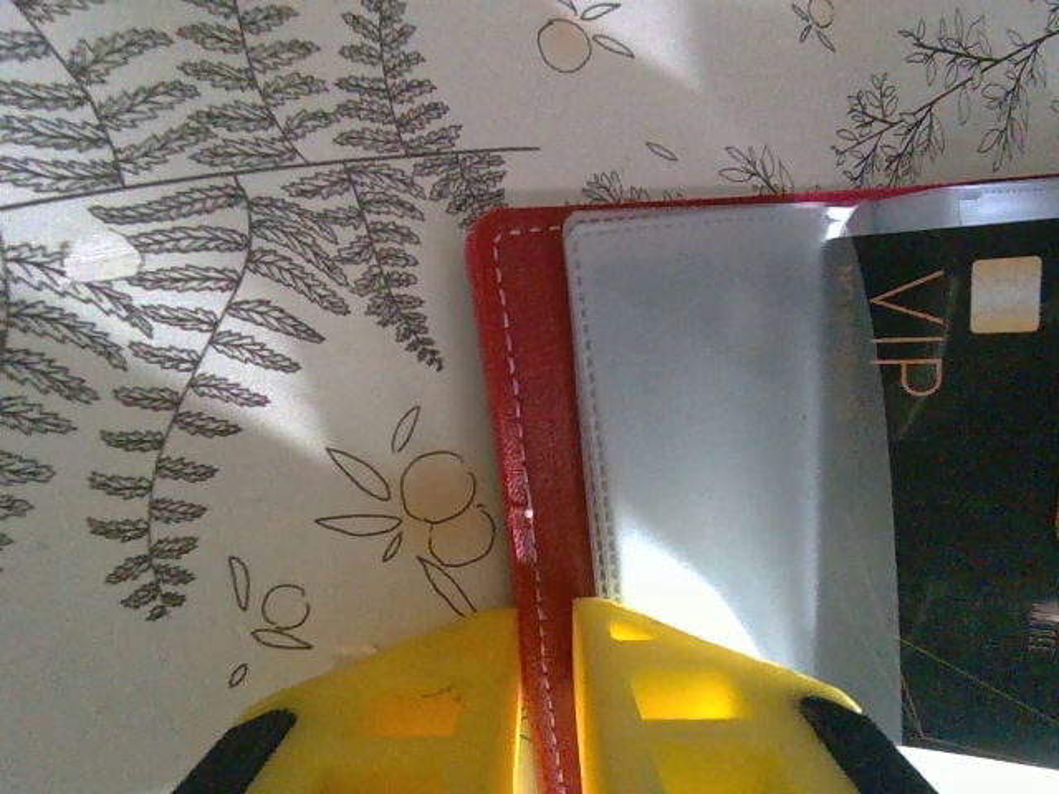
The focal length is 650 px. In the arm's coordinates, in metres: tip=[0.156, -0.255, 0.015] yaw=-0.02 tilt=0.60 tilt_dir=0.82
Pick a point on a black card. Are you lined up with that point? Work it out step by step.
Black card: pixel (977, 497)
Where the gripper would land, going straight down: (547, 633)
Gap right in the image ≈ 0.065 m
Gap up in the image ≈ 0.017 m
Image right, in the arm's axes = (cos(yaw), sin(yaw)) = (cos(-0.02), sin(-0.02)) = (1.000, -0.020)
Image up, in the arm's axes = (-sin(yaw), cos(yaw)) = (0.020, 1.000)
Move = gap right * image right + gap up * image up = 0.065 * (1.000, -0.020) + 0.017 * (0.020, 1.000) = (0.065, 0.016) m
New position = tip + move = (0.156, -0.255) + (0.065, 0.016) = (0.221, -0.239) m
Distance to move = sqrt(0.065^2 + 0.016^2) = 0.067 m
Lined up (within 0.02 m)? 0.067 >= 0.02, so no
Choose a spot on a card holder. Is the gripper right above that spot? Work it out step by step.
Card holder: pixel (502, 397)
Where the gripper would land, going straight down: (547, 633)
Gap right in the image ≈ -0.008 m
Gap up in the image ≈ 0.035 m
Image right, in the arm's axes = (cos(yaw), sin(yaw)) = (cos(-0.02), sin(-0.02)) = (1.000, -0.020)
Image up, in the arm's axes = (-sin(yaw), cos(yaw)) = (0.020, 1.000)
Move = gap right * image right + gap up * image up = -0.008 * (1.000, -0.020) + 0.035 * (0.020, 1.000) = (-0.007, 0.035) m
New position = tip + move = (0.156, -0.255) + (-0.007, 0.035) = (0.149, -0.220) m
Distance to move = sqrt((-0.007)^2 + 0.035^2) = 0.036 m
Lined up (within 0.02 m)? 0.036 >= 0.02, so no
